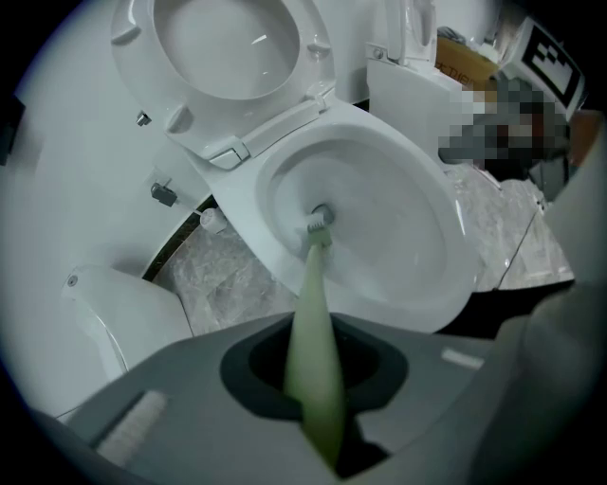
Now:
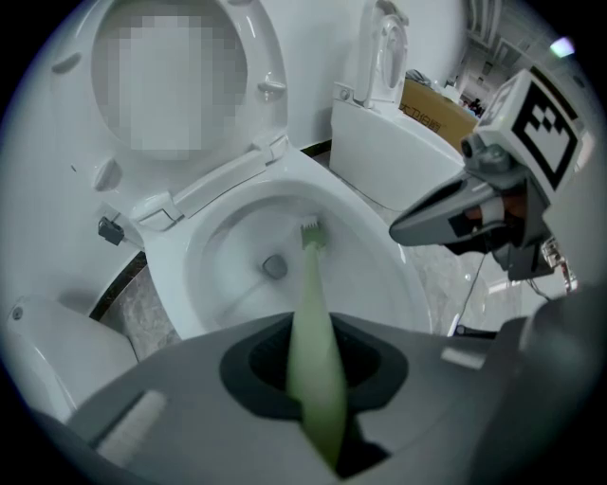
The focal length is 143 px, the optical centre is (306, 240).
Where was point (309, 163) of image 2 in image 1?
[359, 111]
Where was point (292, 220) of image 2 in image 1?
[342, 167]
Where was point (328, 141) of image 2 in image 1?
[366, 101]
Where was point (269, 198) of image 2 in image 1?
[323, 143]
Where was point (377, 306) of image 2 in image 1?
[429, 238]
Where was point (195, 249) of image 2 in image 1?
[262, 184]
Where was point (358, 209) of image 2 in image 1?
[408, 147]
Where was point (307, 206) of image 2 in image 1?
[358, 149]
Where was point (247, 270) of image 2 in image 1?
[300, 215]
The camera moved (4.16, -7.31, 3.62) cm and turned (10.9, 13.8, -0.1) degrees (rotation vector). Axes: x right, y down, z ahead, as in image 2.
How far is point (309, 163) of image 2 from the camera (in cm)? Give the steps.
Match in image 1: (359, 111)
Lens distortion: too large to triangulate
Estimated depth ≈ 28.3 cm
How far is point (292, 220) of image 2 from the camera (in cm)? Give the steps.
Match in image 1: (342, 167)
Lens distortion: too large to triangulate
Estimated depth ≈ 37.3 cm
